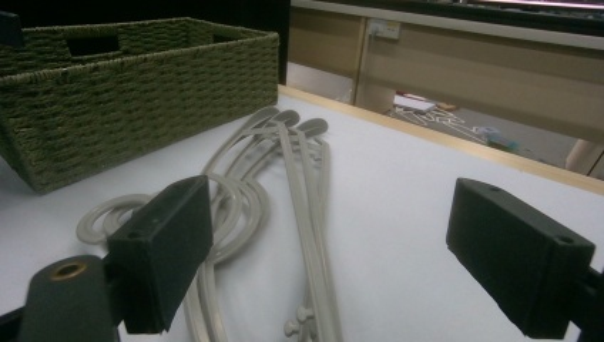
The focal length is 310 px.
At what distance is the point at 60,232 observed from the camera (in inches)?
11.01

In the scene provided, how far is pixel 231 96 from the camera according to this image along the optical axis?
480 mm

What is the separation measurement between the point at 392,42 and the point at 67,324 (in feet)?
6.168

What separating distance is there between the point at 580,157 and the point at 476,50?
660 millimetres

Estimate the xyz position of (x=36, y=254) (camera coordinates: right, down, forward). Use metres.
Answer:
(-0.223, 0.070, 0.258)

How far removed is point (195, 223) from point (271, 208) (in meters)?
0.236

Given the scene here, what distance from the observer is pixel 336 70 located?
1.937m

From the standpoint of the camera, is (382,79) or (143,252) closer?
(143,252)

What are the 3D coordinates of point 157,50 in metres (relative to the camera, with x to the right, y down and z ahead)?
(-0.286, -0.239, 0.612)

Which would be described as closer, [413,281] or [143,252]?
[143,252]

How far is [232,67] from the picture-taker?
0.462 meters

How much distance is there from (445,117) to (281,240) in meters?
2.310

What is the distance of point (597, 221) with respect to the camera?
0.324 metres

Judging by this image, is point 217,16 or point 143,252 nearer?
point 143,252

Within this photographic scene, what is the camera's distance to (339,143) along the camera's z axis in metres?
0.453

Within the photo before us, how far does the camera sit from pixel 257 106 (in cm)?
53.2

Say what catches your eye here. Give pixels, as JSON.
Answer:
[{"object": "hangers", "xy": [299, 193]}]

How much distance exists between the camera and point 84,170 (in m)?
0.344
